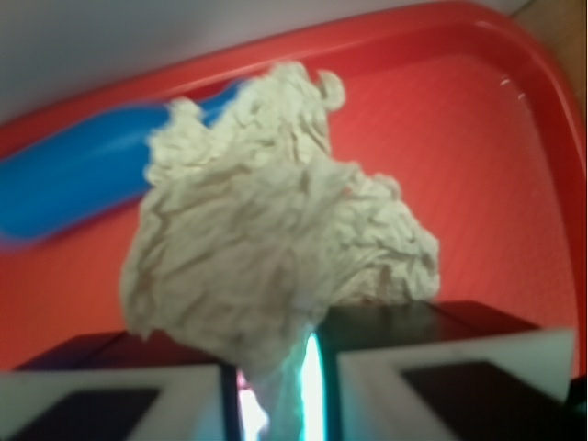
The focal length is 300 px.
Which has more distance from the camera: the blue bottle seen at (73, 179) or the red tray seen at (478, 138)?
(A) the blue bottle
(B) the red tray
(B)

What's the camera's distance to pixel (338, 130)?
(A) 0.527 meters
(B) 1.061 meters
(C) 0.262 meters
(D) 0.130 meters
(D)

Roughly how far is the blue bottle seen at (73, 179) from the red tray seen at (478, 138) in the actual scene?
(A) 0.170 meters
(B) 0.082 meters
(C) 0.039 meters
(A)

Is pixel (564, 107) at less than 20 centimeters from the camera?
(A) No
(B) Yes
(B)

